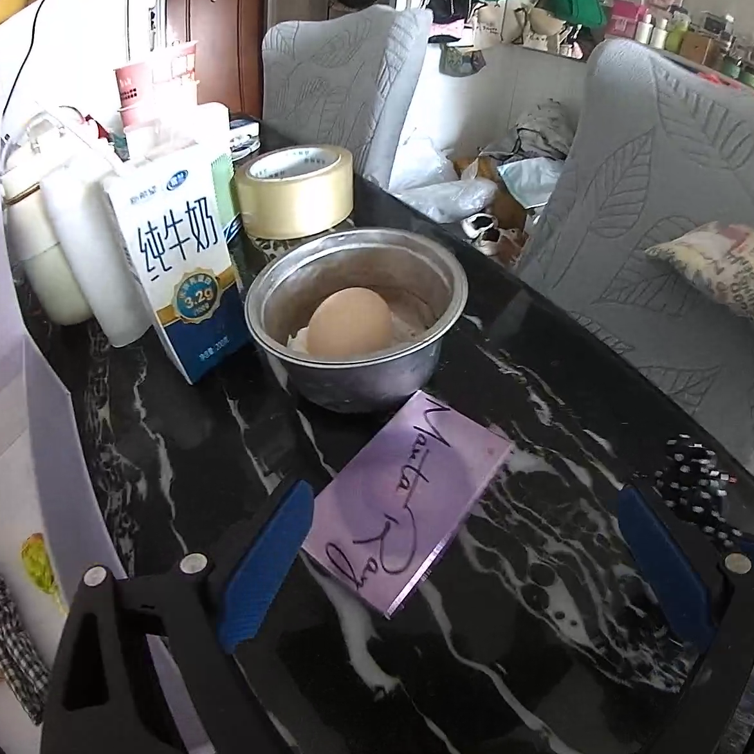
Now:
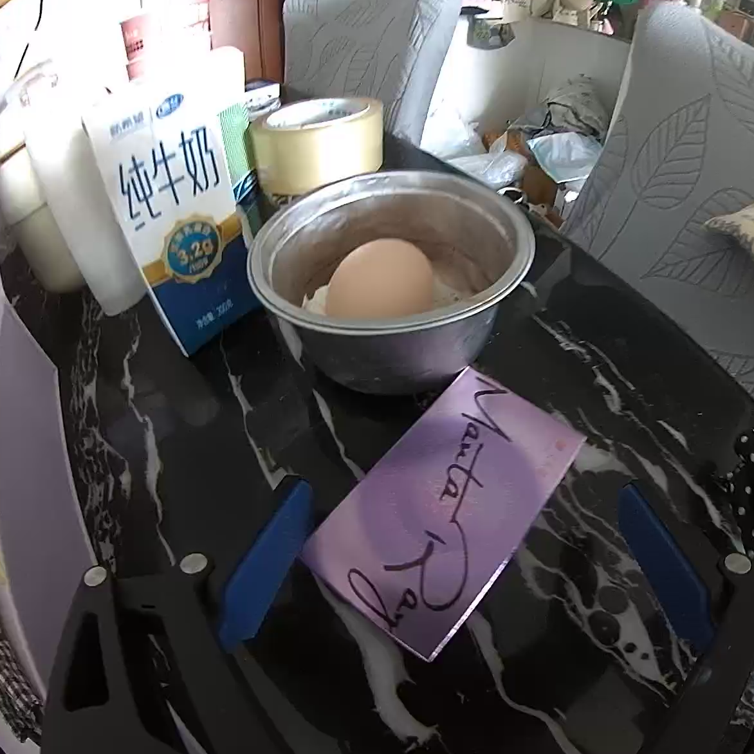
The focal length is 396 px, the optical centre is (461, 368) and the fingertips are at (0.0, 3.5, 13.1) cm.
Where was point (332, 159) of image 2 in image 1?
[307, 209]
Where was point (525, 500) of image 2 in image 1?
[461, 492]
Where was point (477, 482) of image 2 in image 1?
[424, 478]
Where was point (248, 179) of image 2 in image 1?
[234, 224]
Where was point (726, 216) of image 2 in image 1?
[665, 244]
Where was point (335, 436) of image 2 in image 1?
[315, 446]
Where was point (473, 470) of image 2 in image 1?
[421, 469]
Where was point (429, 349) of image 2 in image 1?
[387, 377]
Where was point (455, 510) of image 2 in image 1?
[407, 499]
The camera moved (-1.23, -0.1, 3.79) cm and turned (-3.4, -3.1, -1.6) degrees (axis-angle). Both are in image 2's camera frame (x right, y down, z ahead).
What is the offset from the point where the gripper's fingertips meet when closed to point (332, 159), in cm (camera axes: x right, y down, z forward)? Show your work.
Same point in image 1: (307, 209)
Lens distortion: too large to triangulate
Depth by eye ≈ 23.4 cm
Right of the camera ≈ -8.9 cm
Down from the camera ≈ -14.3 cm
Offset = (right, down, depth) - fingertips = (-8.9, -14.3, 23.4) - (0.0, 3.5, 13.1) = (-8.9, -17.8, 10.3) cm
Would closing now pinch that exact spot? no
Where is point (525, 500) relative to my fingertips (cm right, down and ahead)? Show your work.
Same point in image 1: (461, 492)
Lens distortion: small
Without the rotation = (461, 492) rotated by (3.4, 3.1, 1.6) degrees = (479, 467)
Parallax in x = 479 - 525 = -46 px
Pixels from centre = 479 - 461 = 18 px
Depth = (focal length · move right - pixels from centre · move ahead) / parallax = (396 · (-1.23) - 18 · 3.79) / (-46) = (-487.08 - 68.22) / (-46) = -555.3 / (-46) = 12.1 cm
Right of the camera ≈ 2.1 cm
Down from the camera ≈ 4.2 cm
Offset = (right, down, depth) - fingertips = (2.1, 4.2, 12.1) - (0.0, 3.5, 13.1) = (2.1, 0.7, -1.0) cm
Would closing now pinch that exact spot? maybe
